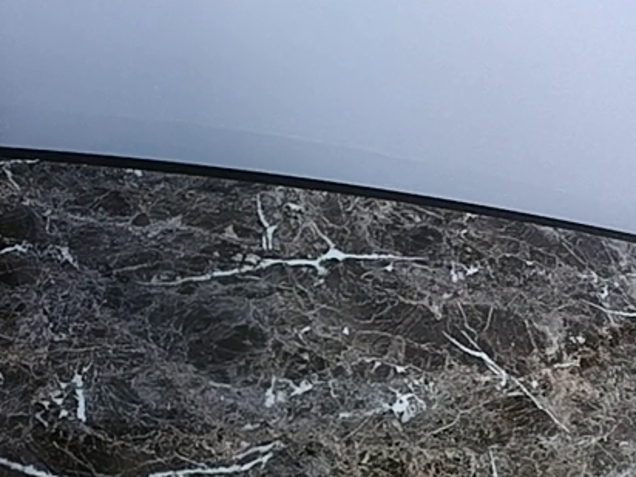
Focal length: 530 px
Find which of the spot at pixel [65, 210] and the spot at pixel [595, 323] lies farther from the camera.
The spot at pixel [595, 323]

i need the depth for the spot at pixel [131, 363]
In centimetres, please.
38.7 centimetres

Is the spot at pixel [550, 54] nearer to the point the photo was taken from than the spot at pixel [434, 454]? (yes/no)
No

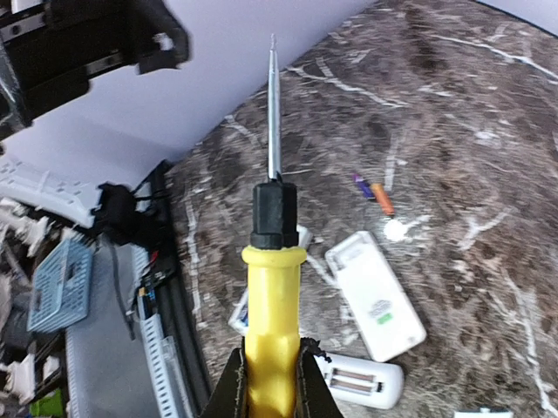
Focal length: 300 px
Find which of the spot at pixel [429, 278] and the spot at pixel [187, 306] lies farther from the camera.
The spot at pixel [187, 306]

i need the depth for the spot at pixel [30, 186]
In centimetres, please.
35.5 centimetres

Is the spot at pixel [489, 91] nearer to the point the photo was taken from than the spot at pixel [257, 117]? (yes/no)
Yes

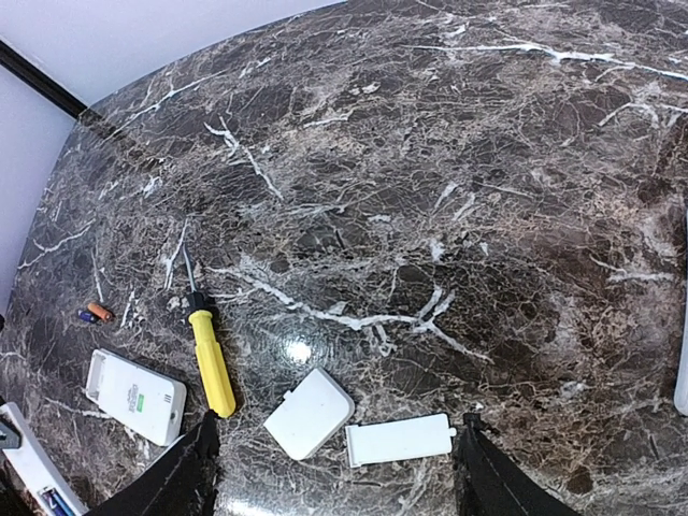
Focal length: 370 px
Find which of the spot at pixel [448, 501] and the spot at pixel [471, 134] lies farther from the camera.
The spot at pixel [471, 134]

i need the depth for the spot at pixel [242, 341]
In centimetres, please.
26.2 centimetres

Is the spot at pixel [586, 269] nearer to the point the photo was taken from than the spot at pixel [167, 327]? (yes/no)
Yes

